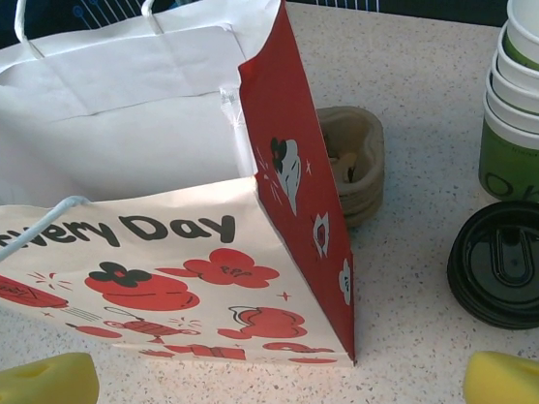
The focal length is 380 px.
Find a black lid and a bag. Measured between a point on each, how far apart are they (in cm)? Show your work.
Black lid: at (516, 255), depth ≈ 28.9 cm
Bag: at (201, 246), depth ≈ 14.4 cm
Gap across the image ≈ 21.5 cm
Depth gap = 28.9 - 14.4 = 14.5 cm
Distance = √(gap across the image² + depth gap²) = √(21.5² + 14.5²) = 25.9 cm
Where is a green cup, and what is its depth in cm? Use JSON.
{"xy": [524, 166], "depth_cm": 29.4}
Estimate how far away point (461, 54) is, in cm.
47.4
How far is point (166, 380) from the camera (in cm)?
36.3
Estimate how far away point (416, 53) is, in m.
0.497
